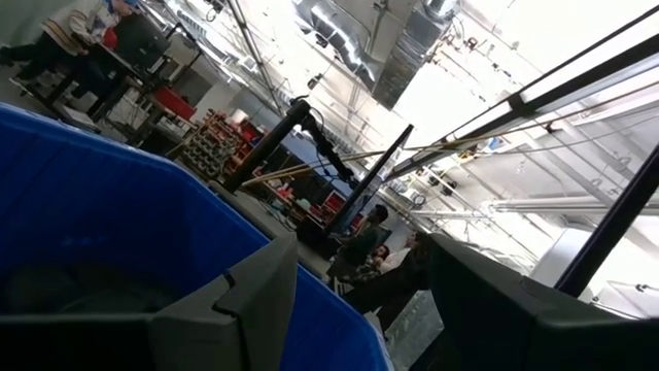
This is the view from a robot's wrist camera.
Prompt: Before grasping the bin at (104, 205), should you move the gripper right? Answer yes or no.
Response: No.

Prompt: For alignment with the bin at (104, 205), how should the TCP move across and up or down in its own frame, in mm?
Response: 302 mm left and 109 mm down.

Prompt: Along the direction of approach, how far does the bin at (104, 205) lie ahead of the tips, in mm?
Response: About 291 mm.

